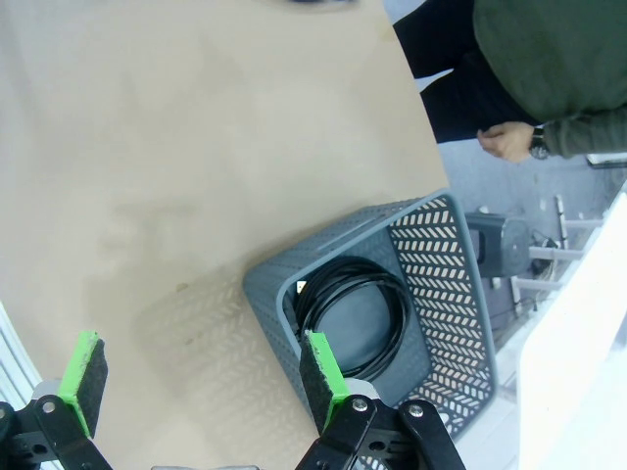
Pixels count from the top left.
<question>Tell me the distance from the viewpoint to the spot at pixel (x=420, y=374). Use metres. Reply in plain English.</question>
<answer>The spot at pixel (x=420, y=374) appears at a camera distance of 0.448 m.</answer>
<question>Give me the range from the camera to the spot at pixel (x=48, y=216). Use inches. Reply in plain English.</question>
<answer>The camera sees the spot at pixel (x=48, y=216) at a depth of 12.7 in.</answer>
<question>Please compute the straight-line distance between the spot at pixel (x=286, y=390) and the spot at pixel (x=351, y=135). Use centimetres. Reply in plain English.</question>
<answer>The estimated distance from the spot at pixel (x=351, y=135) to the spot at pixel (x=286, y=390) is 28.4 cm.</answer>
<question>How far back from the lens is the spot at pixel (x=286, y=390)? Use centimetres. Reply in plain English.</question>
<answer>From the viewpoint of this photo, the spot at pixel (x=286, y=390) is 36.6 cm away.</answer>
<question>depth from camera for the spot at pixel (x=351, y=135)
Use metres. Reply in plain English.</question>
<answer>The z-distance from the camera to the spot at pixel (x=351, y=135) is 0.369 m.</answer>
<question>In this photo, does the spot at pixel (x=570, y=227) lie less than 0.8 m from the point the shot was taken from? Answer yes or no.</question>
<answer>No.</answer>
